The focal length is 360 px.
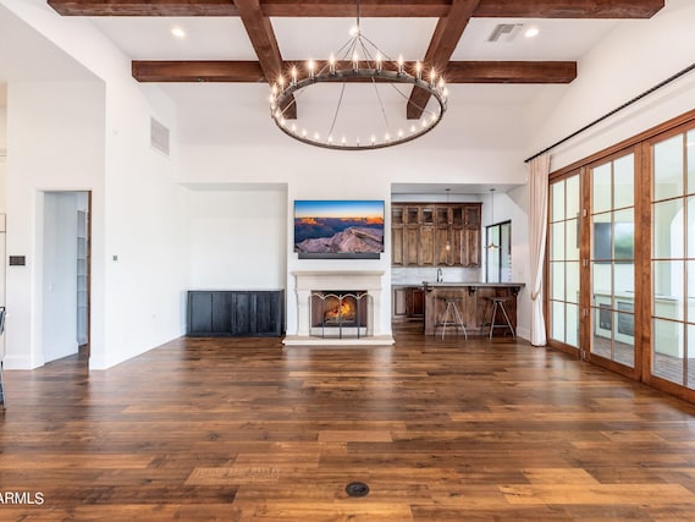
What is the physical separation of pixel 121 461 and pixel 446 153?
6233mm

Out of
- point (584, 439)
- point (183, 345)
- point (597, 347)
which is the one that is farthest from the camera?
point (183, 345)

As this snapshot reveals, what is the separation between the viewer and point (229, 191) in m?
7.20

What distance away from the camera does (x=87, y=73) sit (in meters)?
4.31

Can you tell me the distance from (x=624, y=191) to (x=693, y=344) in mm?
1847

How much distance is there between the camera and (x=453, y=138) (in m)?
6.51

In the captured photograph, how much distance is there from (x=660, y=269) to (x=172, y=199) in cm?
695

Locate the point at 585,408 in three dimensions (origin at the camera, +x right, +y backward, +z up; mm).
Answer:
(2160, -3296, -1341)

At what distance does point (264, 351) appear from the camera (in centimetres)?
556

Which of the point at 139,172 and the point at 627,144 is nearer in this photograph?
the point at 627,144

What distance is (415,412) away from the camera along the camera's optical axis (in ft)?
10.5

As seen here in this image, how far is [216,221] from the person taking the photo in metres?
7.21

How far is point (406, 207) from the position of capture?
8.98 m

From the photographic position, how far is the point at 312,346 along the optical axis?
233 inches

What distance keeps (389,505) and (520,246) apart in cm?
592

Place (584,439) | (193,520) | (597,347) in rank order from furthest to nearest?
(597,347)
(584,439)
(193,520)

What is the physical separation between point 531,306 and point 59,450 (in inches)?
250

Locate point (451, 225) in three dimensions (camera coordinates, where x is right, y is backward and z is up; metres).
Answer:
(2.56, -8.96, 0.87)

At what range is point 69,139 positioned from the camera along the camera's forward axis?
14.9ft

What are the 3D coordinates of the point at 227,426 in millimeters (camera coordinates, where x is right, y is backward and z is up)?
(-963, -2920, -1327)

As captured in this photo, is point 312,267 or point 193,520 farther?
point 312,267

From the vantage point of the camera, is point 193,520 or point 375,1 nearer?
point 193,520

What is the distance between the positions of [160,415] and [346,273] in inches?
150
